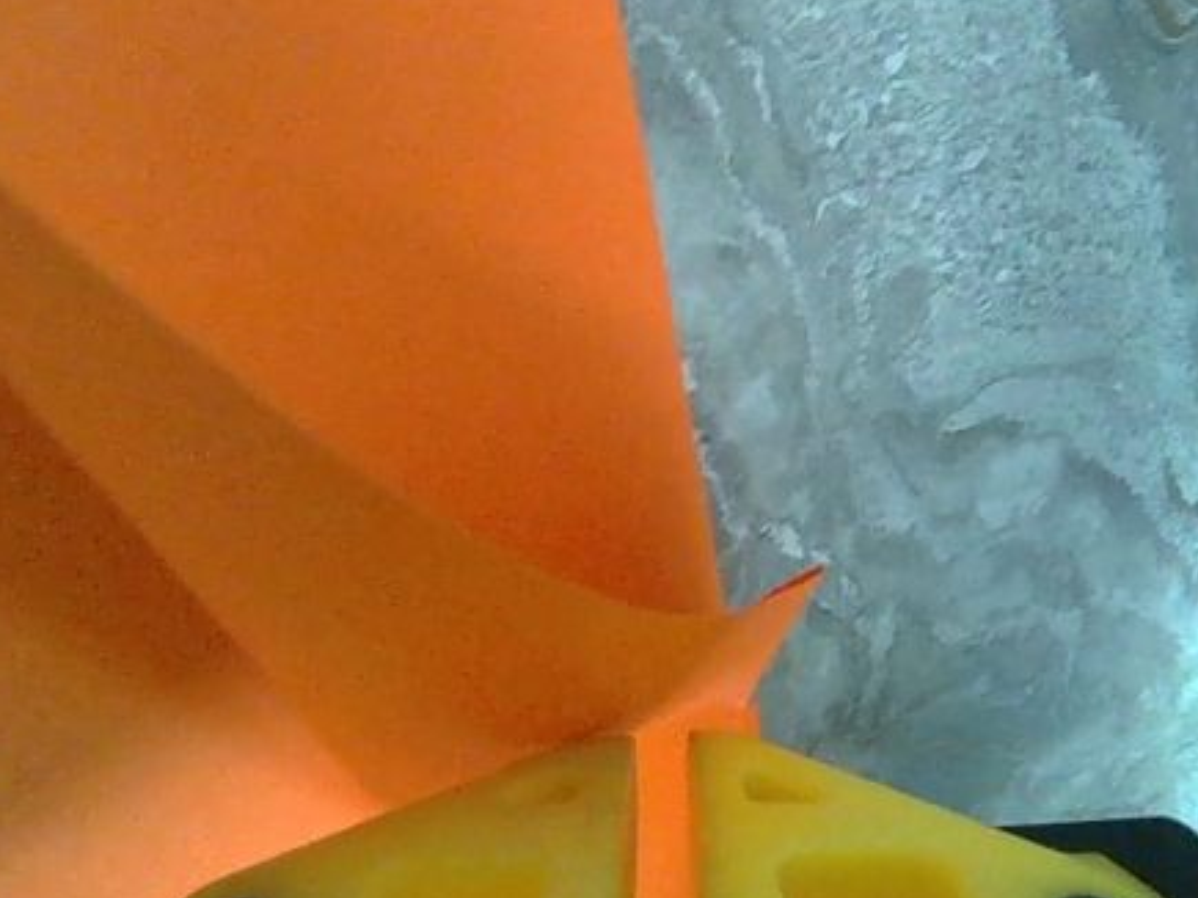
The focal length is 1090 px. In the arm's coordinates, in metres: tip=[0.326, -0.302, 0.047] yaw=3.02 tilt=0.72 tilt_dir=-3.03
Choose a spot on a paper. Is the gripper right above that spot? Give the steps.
Paper: at (298, 359)
Going straight down, the gripper lands at: (494, 670)
Gap right in the picture ~ -0.018 m
Gap up in the picture ~ 0.036 m
Picture right, in the arm's axes = (cos(yaw), sin(yaw)) = (cos(3.02), sin(3.02)) = (-0.993, 0.121)
Picture up, in the arm's axes = (-sin(yaw), cos(yaw)) = (-0.121, -0.993)
Move = gap right * picture right + gap up * picture up = -0.018 * (-0.993, 0.121) + 0.036 * (-0.121, -0.993) = (0.014, -0.038) m
Goal = tip + move = (0.326, -0.302) + (0.014, -0.038) = (0.340, -0.340) m
Length of the move = sqrt(0.014**2 + (-0.038)**2) = 0.040 m
Lined up (within 0.02 m)? 0.040 >= 0.02, so no
